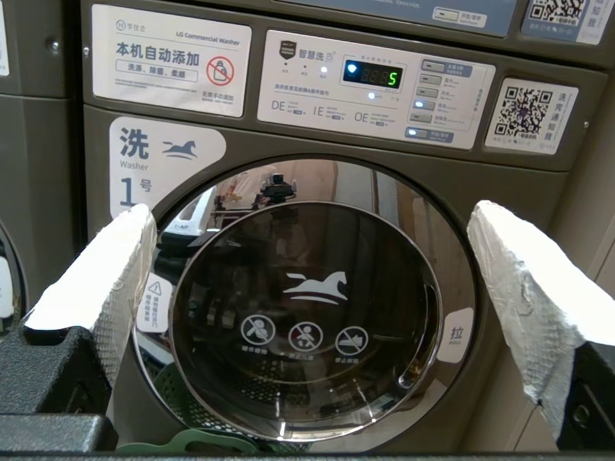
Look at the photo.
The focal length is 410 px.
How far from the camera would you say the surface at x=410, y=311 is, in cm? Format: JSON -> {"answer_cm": 66.3}
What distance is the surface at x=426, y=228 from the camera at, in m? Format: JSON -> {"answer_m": 0.608}
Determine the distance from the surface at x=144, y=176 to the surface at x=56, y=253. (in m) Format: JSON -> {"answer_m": 0.204}
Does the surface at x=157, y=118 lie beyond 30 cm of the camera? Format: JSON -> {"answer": true}
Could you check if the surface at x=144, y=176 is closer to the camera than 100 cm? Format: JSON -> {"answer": true}
